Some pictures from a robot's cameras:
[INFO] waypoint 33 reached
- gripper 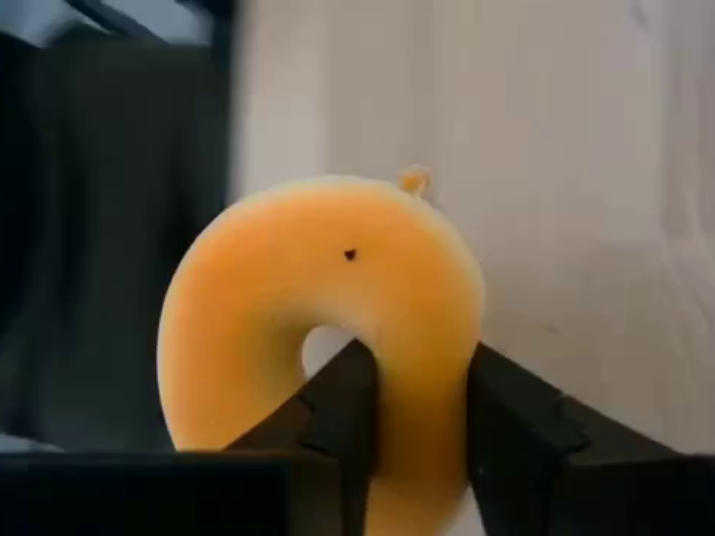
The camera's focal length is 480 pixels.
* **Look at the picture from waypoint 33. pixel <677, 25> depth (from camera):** 5.2 inches
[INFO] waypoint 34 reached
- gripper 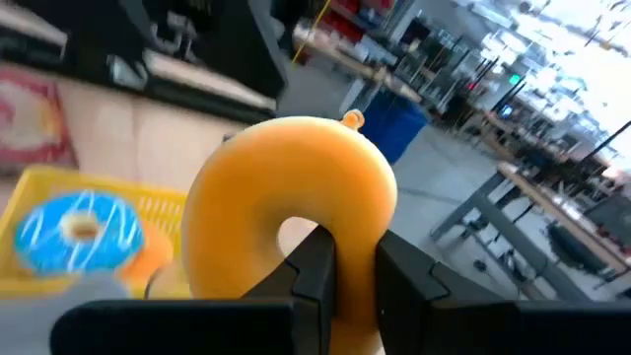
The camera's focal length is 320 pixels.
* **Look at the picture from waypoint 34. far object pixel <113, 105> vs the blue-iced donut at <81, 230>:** pixel <113, 105>
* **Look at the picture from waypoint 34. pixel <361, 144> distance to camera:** 3.6 inches
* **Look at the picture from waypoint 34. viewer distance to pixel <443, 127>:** 224.3 inches
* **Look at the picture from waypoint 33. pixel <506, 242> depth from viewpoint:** 6.0 inches
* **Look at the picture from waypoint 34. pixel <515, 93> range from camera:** 195.3 inches
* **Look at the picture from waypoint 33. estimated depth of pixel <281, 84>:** 8.0 inches
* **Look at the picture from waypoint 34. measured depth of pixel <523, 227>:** 106.8 inches
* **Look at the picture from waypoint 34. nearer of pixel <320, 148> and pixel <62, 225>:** pixel <320, 148>
